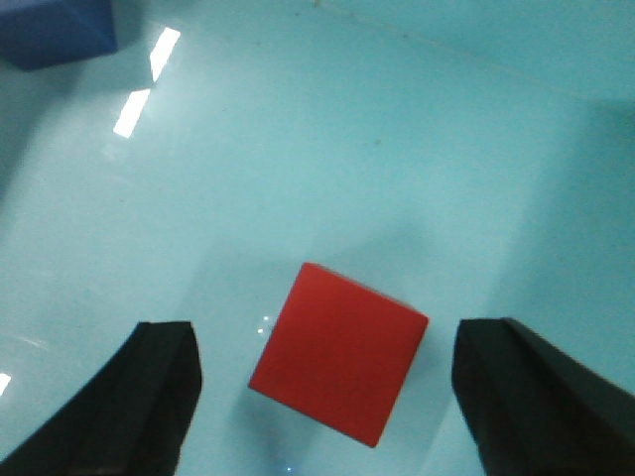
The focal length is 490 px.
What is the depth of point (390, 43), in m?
0.173
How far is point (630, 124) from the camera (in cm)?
16.4
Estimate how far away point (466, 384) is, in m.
0.105
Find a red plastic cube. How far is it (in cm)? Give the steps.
Location: (340, 349)
Opposite edges: (311, 416), (369, 289)
Apparent size = √((369 − 311)² + (416 − 289)²) = 140 px
Physical size ≈ 3.4 cm
Distance from the camera = focal length × physical size / apparent size = 490 × 3.4 / 140 = 11.9 cm
